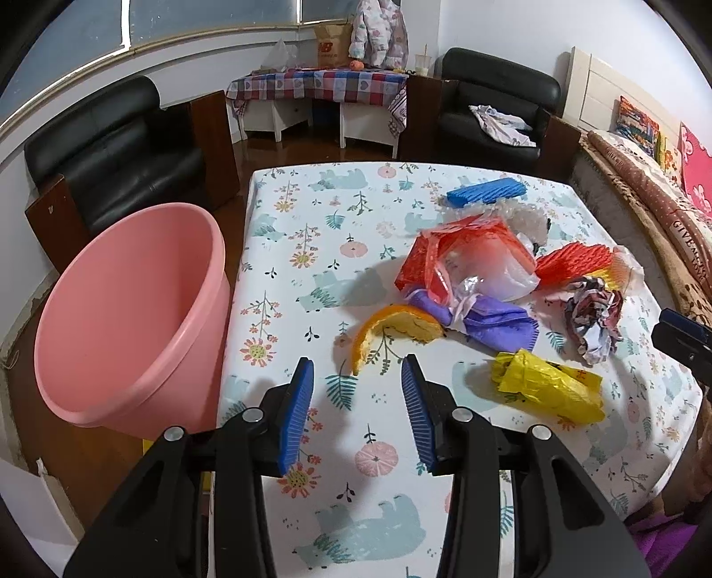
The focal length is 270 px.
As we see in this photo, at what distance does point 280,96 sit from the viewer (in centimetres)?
138.9

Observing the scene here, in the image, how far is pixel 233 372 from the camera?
150 mm

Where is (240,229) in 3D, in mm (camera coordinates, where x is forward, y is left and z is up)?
(1030, 473, 262)

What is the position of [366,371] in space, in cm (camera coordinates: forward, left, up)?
(16.6, -0.6, -4.9)

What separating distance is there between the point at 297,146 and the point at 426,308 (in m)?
1.803

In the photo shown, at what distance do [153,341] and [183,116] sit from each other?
0.964 metres

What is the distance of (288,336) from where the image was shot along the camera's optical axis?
7.05 inches

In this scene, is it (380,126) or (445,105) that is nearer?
(445,105)

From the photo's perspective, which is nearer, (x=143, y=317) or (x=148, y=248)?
(x=148, y=248)

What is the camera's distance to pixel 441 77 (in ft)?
4.227

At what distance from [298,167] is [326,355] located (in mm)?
246

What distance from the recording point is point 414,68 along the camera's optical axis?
1.350m

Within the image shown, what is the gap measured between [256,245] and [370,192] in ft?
0.476

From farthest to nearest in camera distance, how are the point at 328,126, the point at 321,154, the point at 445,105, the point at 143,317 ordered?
the point at 328,126 > the point at 321,154 > the point at 445,105 > the point at 143,317

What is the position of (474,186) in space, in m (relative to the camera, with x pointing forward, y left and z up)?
(0.280, -0.135, 0.123)

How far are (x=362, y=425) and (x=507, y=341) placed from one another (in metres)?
0.112

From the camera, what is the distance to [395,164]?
0.324 m

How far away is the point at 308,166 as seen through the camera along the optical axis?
31.3 cm

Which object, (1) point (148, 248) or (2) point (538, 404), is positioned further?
(1) point (148, 248)

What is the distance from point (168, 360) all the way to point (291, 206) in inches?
7.96

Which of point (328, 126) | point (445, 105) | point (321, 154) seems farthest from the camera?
point (328, 126)

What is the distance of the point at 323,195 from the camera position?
0.287 m

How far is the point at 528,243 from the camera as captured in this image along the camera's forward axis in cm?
17.8
